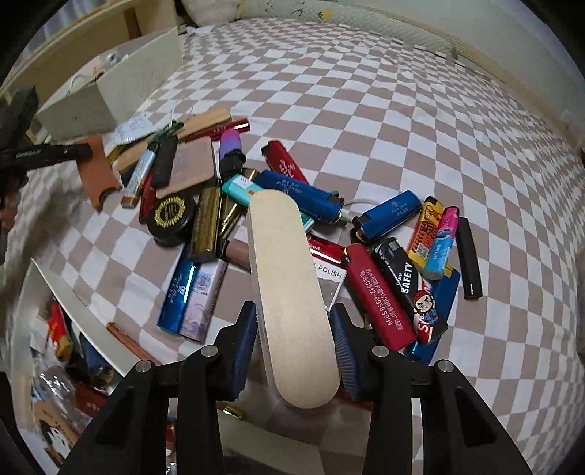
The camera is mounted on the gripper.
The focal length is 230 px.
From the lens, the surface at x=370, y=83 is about 28.4 cm away.
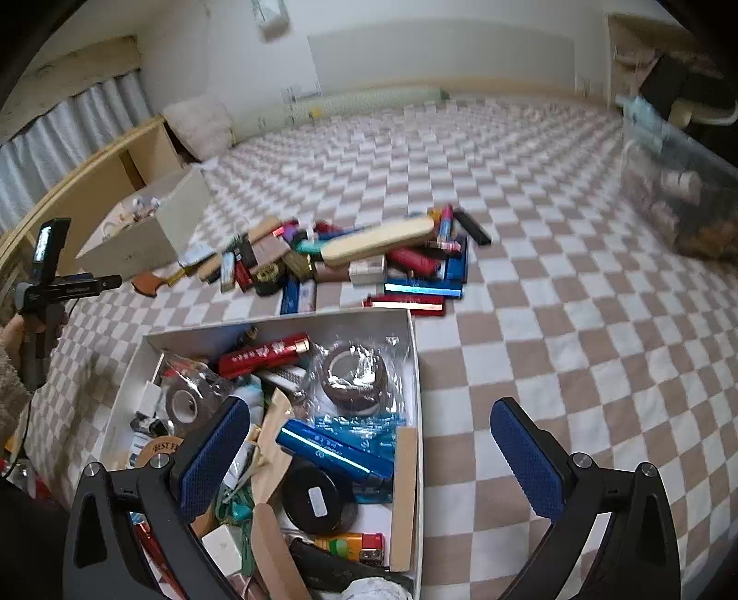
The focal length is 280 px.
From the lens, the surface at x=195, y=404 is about 19.6 cm away.
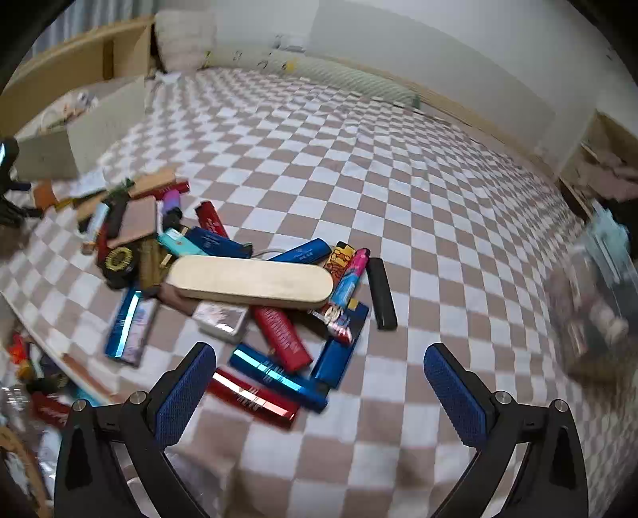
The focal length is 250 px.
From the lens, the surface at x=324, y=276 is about 19.9 cm away.
